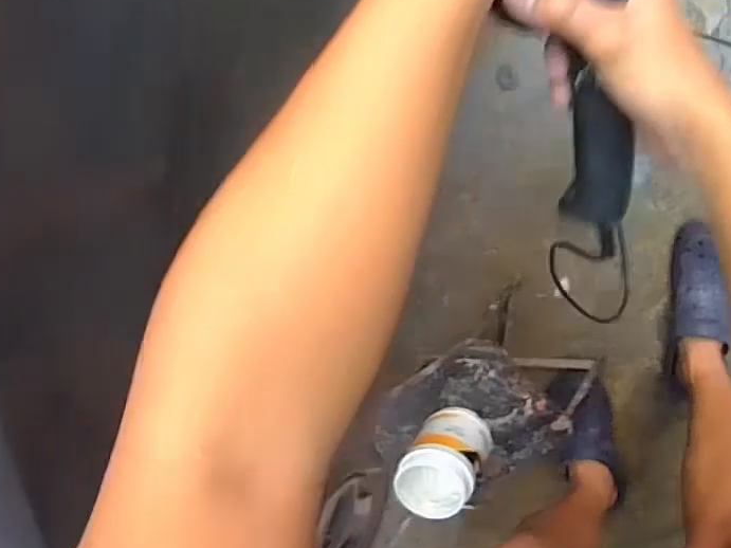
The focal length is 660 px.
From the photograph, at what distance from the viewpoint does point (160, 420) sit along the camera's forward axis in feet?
0.75

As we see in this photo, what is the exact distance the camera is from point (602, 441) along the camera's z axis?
3.374ft

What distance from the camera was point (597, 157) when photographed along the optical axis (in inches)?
15.30

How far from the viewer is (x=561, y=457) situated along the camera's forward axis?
109.4cm

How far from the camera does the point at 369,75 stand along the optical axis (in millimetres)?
245

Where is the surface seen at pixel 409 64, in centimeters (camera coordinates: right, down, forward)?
(1.7, -8.2, 24.7)

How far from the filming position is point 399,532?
1299mm

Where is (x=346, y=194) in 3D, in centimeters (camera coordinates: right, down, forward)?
(-0.7, -3.0, 24.3)

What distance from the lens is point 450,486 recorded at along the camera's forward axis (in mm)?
812

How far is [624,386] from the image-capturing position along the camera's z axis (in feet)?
3.51

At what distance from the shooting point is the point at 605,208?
15.99 inches
